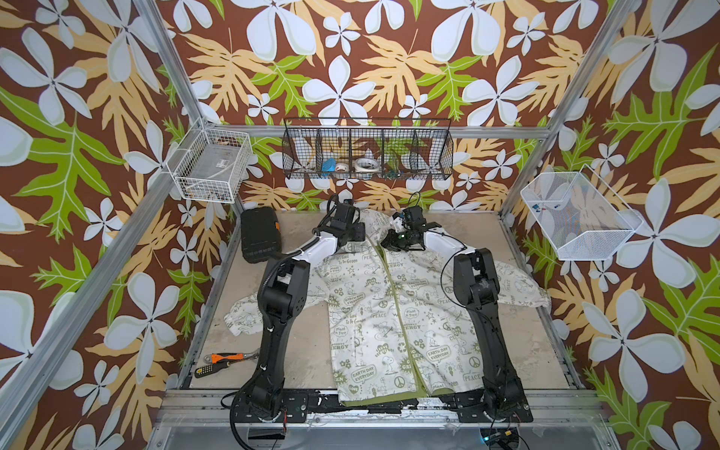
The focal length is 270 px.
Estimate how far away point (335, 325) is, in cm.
89.3
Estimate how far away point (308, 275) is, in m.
0.60
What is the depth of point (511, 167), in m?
1.09
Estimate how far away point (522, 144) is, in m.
1.01
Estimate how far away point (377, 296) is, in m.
0.96
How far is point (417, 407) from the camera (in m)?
0.77
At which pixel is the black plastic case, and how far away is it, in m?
(260, 227), 1.106 m
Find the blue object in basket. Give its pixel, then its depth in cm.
(329, 165), 95.2 cm
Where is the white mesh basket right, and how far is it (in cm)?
(568, 205), 89.2 cm
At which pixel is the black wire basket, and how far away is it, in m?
(372, 149), 1.003 m
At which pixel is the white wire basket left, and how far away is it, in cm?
(210, 163), 87.3 cm
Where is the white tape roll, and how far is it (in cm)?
(362, 164), 100.3 cm
